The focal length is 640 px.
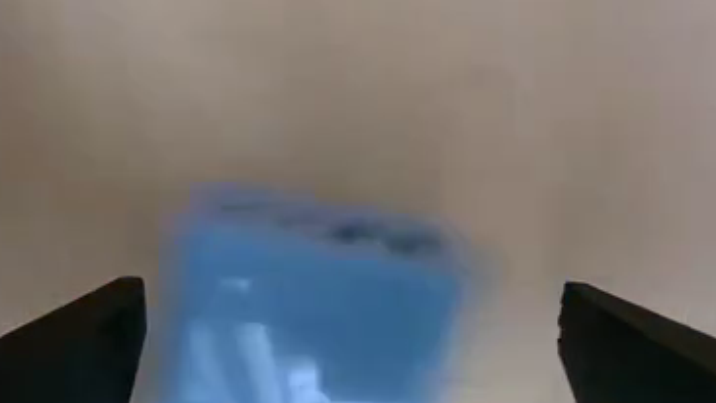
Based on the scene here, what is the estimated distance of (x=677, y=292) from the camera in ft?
0.365

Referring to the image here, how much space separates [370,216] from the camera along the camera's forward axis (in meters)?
0.105

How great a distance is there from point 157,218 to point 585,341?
2.77 inches

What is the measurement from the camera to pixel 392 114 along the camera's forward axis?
0.329ft

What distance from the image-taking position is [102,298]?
0.092m

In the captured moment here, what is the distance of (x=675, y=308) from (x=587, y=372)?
24 mm

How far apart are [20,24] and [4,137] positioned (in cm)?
1.9

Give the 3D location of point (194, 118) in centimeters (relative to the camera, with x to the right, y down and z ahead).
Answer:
(-2.6, -1.3, 9.9)

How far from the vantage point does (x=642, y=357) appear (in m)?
0.087

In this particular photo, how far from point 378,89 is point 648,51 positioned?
4.1cm

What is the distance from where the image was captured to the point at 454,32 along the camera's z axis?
0.098 meters

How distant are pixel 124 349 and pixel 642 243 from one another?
8.4cm

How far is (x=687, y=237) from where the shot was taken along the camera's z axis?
0.356 ft

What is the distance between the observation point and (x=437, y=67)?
99mm

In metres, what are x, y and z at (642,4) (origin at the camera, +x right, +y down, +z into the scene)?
(0.042, -0.029, 0.098)

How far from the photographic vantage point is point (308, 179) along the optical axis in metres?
0.103

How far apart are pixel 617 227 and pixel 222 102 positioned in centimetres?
6.7

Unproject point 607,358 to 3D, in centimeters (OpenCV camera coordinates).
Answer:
(3.5, 2.3, 9.5)
